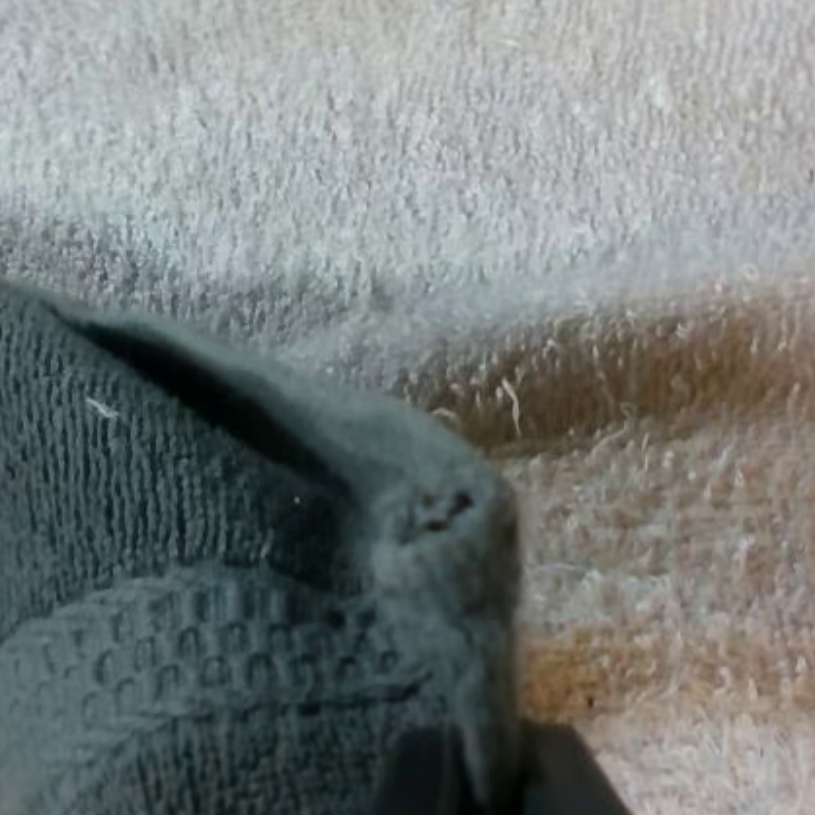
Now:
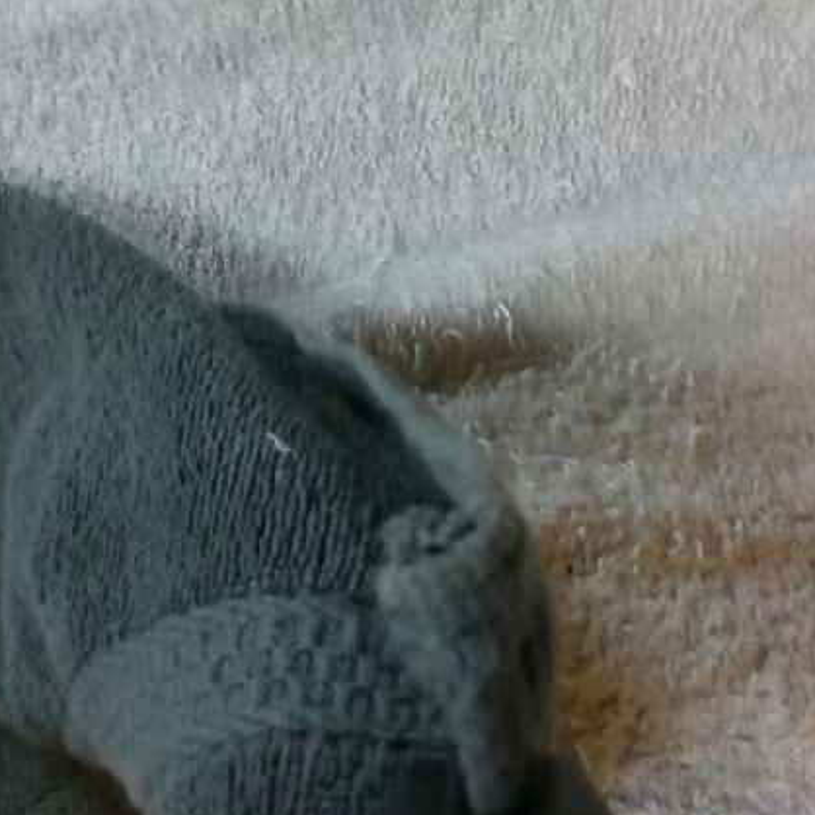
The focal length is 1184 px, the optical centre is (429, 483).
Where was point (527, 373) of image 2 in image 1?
[536, 461]
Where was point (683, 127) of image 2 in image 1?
[731, 163]
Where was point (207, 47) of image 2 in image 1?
[137, 43]
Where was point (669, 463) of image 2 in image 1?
[714, 580]
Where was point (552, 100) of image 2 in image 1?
[566, 123]
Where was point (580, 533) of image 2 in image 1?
[603, 662]
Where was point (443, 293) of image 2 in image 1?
[434, 364]
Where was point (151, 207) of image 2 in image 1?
[73, 240]
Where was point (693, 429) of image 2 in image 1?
[742, 539]
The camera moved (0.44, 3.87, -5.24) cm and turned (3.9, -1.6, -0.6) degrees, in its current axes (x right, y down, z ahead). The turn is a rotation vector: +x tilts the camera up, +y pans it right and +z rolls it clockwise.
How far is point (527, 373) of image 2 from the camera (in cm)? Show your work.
In image 1: (536, 461)
Lens distortion: small
Corrected for the turn = (536, 461) rotated by (-3.9, 1.6, 0.6) degrees = (569, 543)
Disparity in y = 543 - 373 = 170 px
Pixels from centre = 543 - 483 = 60 px
Depth = (focal length * move down - pixels from centre * move ahead) / disparity = (1184 * 3.87 - 60 * (-5.24)) / 170 = (4582.08 - (-314.4)) / 170 = 4896.48 / 170 = 28.8 cm
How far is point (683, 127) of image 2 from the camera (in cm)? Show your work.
In image 1: (731, 163)
Lens distortion: small
Corrected for the turn = (731, 163) rotated by (-3.9, 1.6, 0.6) degrees = (764, 249)
Disparity in y = 249 - 127 = 122 px
Pixels from centre = 249 - 483 = -234 px
Depth = (focal length * move down - pixels from centre * move ahead) / disparity = (1184 * 3.87 - (-234) * (-5.24)) / 122 = (4582.08 - 1226.16) / 122 = 3355.92 / 122 = 27.5 cm
